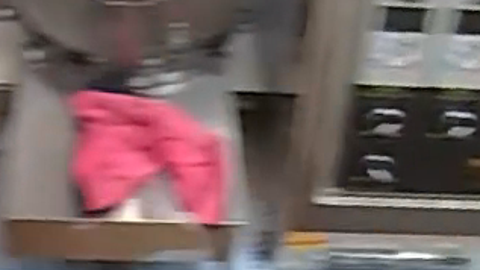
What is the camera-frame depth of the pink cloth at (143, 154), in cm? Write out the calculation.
Edge pixels: (70, 161), (228, 161)
Actual span across the view ≈ 18.0 cm
Span in the image = 228 − 70 = 158 px
Focal length ≈ 860 px
Depth = focal length × actual span / span in the image = 860 × 18.0 / 158 = 98.0 cm
